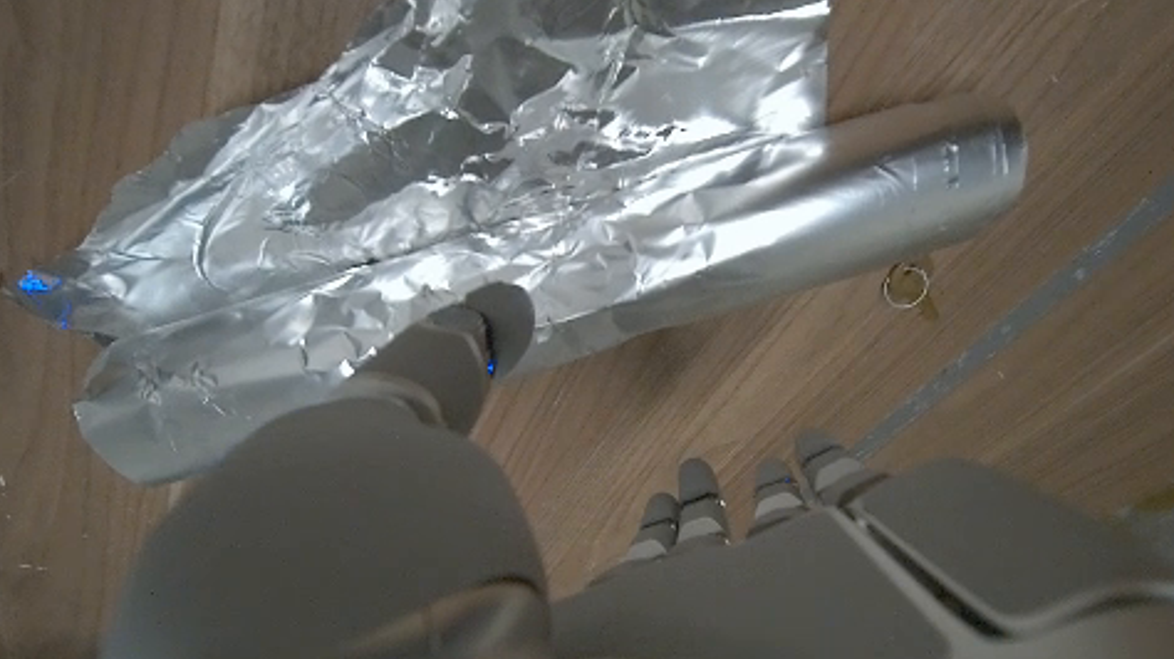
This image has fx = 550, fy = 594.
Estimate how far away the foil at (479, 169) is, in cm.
20.4
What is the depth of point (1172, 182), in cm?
24.1
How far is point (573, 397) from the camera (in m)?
0.30
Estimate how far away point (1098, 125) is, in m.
0.22
